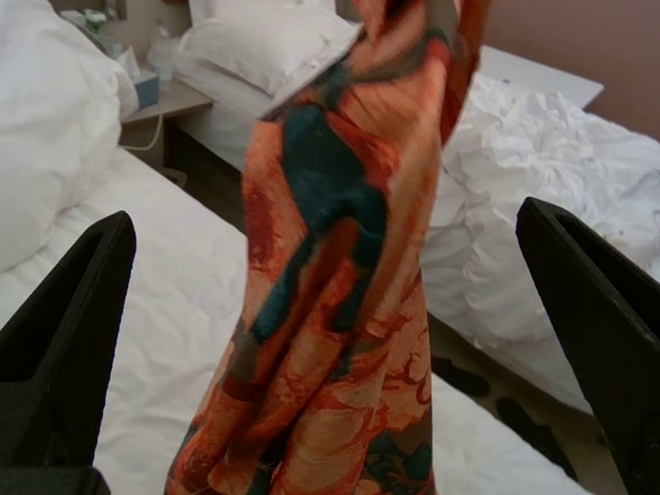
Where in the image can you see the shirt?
[343,292]

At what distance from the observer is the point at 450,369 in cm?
150.5

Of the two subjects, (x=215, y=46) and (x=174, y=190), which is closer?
(x=174, y=190)

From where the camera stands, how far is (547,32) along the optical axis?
243.0 centimetres

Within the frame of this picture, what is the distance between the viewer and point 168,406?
682 millimetres

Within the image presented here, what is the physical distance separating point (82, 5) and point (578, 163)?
1611 millimetres

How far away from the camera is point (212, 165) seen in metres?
1.904

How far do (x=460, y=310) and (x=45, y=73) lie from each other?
3.343ft

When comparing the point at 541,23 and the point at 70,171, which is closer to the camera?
the point at 70,171

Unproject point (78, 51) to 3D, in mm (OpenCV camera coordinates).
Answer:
(-561, -438, 1088)

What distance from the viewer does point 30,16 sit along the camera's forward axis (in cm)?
100.6

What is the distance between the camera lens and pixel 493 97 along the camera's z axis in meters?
1.535

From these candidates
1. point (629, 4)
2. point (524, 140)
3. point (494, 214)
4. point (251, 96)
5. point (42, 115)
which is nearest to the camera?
point (42, 115)

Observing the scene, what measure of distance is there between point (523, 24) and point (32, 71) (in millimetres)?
2248

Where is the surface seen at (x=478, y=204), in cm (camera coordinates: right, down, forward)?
(31.1, -9.2, 113.2)

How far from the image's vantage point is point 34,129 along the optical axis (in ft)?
2.806

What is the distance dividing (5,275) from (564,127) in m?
1.445

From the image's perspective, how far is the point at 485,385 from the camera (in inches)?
58.33
